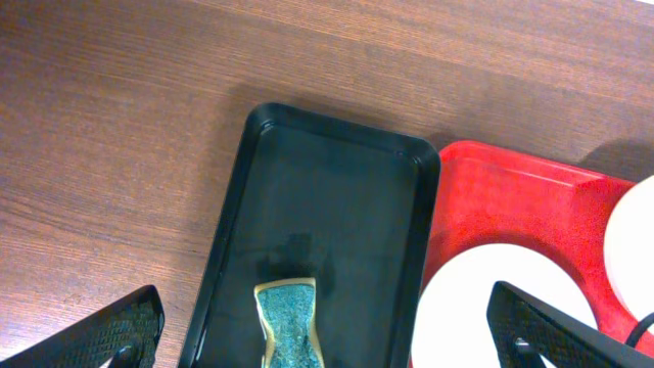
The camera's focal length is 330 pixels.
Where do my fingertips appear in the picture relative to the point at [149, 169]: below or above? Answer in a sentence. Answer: In the picture, the fingertips are below the point at [149, 169].
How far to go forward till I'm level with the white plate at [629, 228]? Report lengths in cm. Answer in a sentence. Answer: The approach-axis offset between the TCP and the white plate at [629, 228] is 22.7 cm.
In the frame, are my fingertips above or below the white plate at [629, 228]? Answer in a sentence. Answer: In the frame, the fingertips are below the white plate at [629, 228].
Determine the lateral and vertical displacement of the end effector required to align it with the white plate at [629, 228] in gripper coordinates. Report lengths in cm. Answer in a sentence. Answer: The alignment correction needed for the white plate at [629, 228] in the gripper frame is 32.4 cm right and 12.6 cm down.
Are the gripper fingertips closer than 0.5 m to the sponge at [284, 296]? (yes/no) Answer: Yes.
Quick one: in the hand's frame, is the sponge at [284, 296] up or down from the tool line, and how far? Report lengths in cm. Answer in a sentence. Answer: The TCP, moving up or down in the gripper's own frame to center on the sponge at [284, 296], needs to go 14.4 cm down.
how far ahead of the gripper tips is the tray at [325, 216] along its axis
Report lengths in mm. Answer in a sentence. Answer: Along the tool axis, the tray at [325, 216] sits beyond the tool tip by 216 mm.
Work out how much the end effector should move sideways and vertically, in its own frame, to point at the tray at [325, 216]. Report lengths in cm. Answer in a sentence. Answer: Aligning the claw with the tray at [325, 216] in gripper coordinates takes 0.3 cm left and 10.4 cm down.
